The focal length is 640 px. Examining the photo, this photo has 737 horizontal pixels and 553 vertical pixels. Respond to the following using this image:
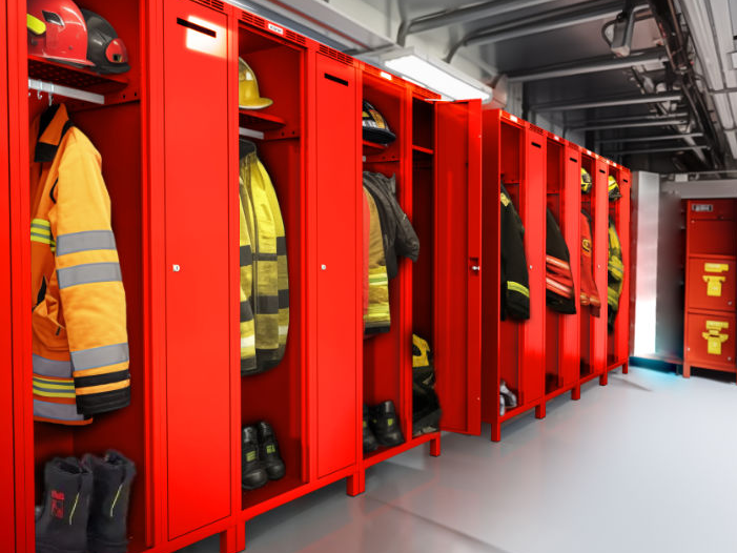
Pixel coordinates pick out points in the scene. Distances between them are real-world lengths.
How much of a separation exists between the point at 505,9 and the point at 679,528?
11.7 feet

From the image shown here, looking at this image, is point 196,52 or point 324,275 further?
point 324,275

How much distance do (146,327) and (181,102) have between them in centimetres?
89

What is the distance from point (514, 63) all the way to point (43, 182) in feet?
16.0

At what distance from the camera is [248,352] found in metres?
3.00

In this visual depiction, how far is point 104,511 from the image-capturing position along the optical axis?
243 centimetres

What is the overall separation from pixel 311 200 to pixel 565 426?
3.02 metres

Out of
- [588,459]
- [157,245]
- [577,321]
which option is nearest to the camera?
[157,245]

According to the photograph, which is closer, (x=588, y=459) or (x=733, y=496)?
(x=733, y=496)

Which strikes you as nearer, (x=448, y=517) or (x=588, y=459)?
(x=448, y=517)

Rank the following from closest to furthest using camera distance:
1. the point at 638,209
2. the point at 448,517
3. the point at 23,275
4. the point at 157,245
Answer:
the point at 23,275, the point at 157,245, the point at 448,517, the point at 638,209

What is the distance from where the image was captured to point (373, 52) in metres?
4.80

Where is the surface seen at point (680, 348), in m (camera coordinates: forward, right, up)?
(7.64, 3.83, -0.89)

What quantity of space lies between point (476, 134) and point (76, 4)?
2492 mm

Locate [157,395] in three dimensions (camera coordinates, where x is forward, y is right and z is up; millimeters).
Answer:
(2520, -815, -467)

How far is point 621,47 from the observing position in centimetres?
408

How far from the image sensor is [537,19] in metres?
4.91

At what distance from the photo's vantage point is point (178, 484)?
2597mm

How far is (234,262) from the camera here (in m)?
2.84

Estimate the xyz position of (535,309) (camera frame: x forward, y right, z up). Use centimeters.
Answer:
(497, 132, -26)

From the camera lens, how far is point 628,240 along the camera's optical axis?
7.31 meters

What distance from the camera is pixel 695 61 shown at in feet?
15.3

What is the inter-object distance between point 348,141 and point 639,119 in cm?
520
